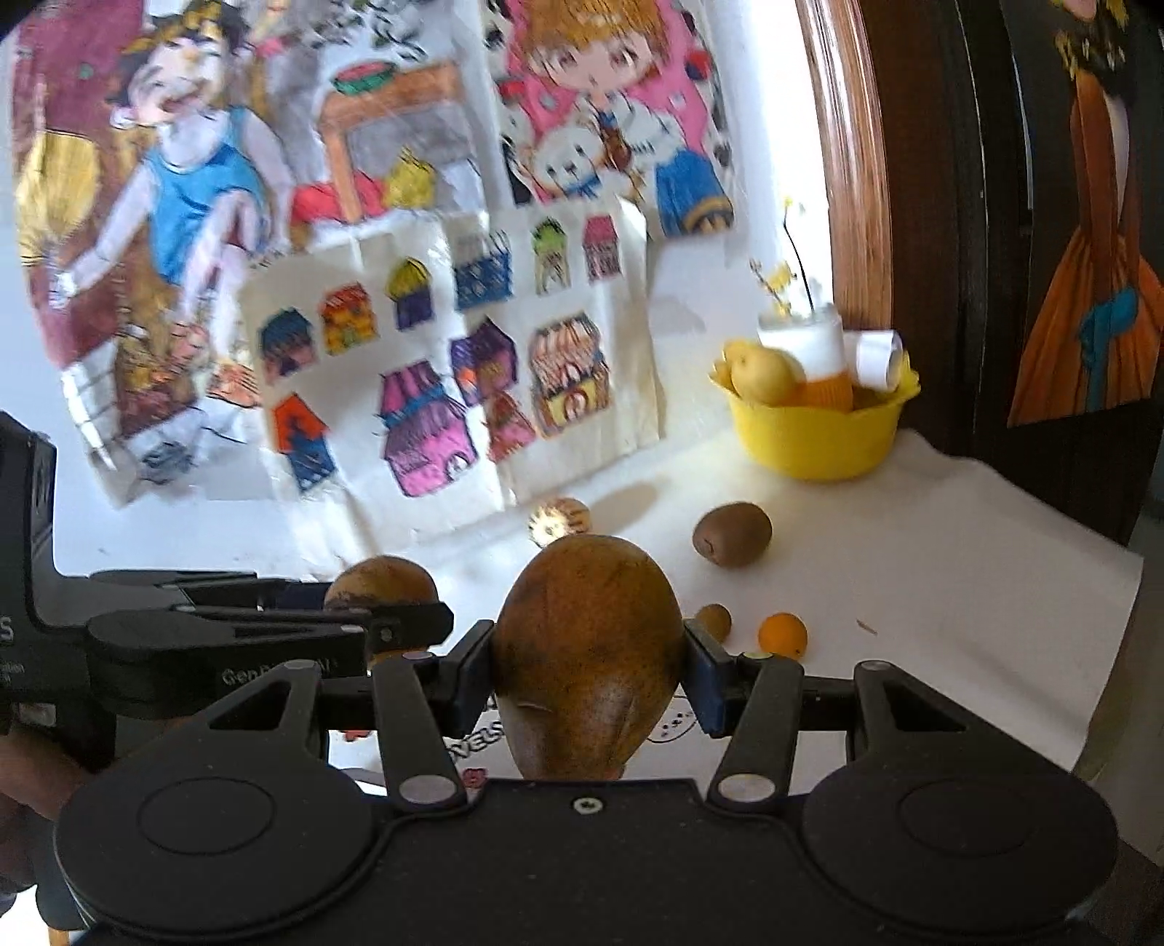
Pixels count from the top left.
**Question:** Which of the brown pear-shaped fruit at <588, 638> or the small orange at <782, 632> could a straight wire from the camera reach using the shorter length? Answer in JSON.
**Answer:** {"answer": "the brown pear-shaped fruit"}

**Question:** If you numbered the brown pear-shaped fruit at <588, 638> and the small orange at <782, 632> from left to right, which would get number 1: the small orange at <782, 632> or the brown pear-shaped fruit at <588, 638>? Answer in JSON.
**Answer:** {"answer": "the brown pear-shaped fruit"}

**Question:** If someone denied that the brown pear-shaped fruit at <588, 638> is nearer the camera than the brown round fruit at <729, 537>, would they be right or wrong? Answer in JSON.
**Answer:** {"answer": "wrong"}

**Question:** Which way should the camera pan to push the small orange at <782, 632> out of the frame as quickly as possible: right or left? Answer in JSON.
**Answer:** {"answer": "left"}

